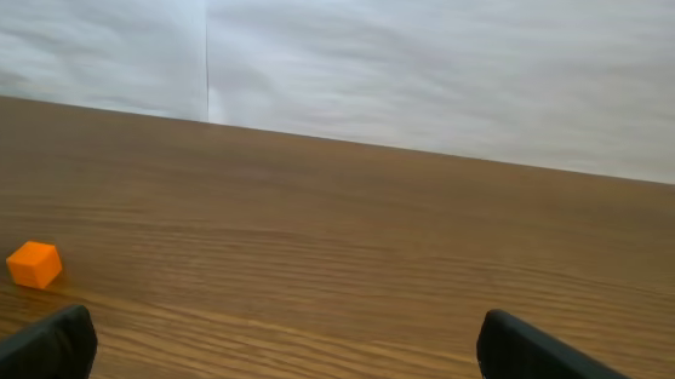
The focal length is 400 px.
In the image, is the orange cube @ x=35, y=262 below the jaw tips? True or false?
False.
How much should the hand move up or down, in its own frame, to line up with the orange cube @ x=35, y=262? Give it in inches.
Down: 4.6 inches.
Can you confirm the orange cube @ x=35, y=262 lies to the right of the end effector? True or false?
False.
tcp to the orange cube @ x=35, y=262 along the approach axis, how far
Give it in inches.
Approx. 7.2 inches.
